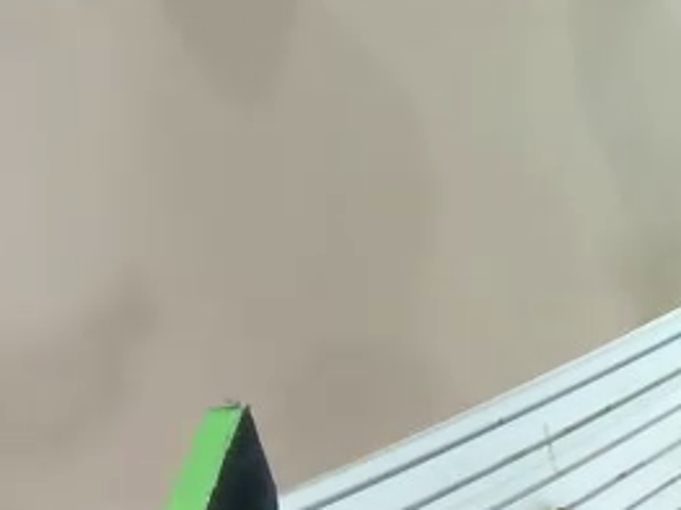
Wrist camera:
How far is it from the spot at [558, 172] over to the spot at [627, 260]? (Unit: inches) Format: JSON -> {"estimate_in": 3.0}
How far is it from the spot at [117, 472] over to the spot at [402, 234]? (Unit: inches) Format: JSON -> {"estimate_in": 7.3}
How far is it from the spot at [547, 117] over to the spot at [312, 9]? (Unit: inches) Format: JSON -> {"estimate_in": 6.2}
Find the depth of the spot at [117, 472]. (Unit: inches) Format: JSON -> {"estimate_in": 16.1}
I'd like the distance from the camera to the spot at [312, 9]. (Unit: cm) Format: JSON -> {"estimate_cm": 45.1}
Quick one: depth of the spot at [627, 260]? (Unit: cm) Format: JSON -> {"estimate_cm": 55.3}
